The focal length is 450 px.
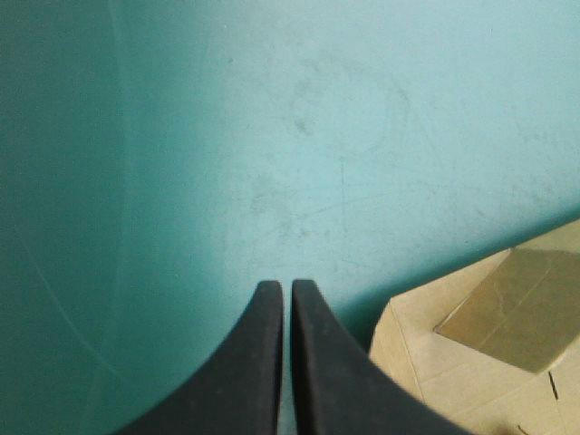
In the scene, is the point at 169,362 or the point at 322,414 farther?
the point at 169,362

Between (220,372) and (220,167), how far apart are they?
252 mm

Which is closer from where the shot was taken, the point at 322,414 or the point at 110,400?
the point at 322,414

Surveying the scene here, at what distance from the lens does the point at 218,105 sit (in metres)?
0.328

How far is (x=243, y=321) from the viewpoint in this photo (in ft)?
0.306

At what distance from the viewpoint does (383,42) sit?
365 millimetres

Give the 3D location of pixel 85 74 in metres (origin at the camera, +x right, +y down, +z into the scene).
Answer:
(-0.139, -0.084, 0.313)

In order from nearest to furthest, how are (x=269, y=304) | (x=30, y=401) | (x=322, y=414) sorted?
(x=322, y=414) < (x=269, y=304) < (x=30, y=401)

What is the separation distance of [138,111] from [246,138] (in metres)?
0.077

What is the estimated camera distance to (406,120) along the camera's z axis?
0.356 metres

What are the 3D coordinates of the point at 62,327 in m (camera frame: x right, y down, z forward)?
(-0.141, 0.083, 0.283)

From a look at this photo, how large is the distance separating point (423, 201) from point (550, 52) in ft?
0.613

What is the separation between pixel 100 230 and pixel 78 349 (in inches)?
2.95

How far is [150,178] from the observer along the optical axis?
310 millimetres

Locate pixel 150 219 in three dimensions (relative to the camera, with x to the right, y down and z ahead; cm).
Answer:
(-9.2, 1.7, 30.5)

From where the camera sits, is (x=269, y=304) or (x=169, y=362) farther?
(x=169, y=362)

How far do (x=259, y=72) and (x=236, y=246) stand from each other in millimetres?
133

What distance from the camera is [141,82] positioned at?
32.0 cm

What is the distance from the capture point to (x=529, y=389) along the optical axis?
341 mm

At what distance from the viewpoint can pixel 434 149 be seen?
356 millimetres

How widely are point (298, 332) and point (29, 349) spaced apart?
0.251m

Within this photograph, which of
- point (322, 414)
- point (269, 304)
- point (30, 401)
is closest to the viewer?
point (322, 414)

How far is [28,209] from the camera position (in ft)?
0.956
